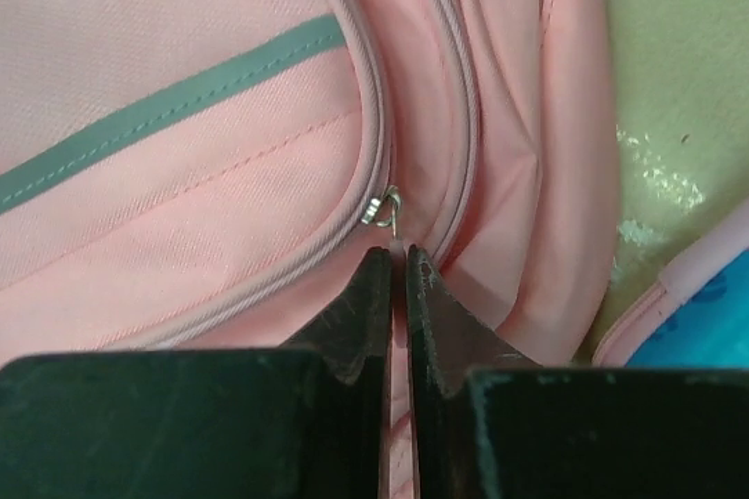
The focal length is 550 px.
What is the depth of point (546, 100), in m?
0.155
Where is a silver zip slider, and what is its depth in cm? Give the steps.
Pixel: (390, 199)
Opposite edges: (380, 226), (397, 189)
Apparent size = sqrt((397 - 380)^2 + (226 - 189)^2) = 41 px
Physical size: about 1.1 cm
Depth = focal length * physical size / apparent size = 550 * 1.1 / 41 = 14.8 cm
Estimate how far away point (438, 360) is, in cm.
7.3
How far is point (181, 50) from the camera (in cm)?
14.9
